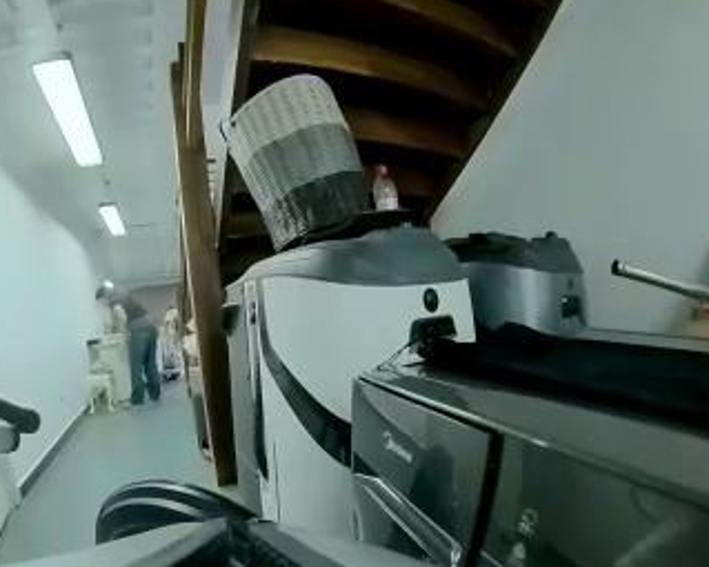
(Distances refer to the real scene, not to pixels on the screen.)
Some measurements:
line length the point at (87, 430) to the point at (32, 259): 1.57 m
depth of the point at (32, 259): 1.77 m
the point at (54, 370) depth (from camera): 1.87 m
depth at the point at (207, 41): 1.23 m
viewer distance to the point at (210, 54): 1.27 m
the point at (87, 430) camera distance: 2.07 m
Euclidean the point at (210, 54)–the point at (481, 207): 1.48 m
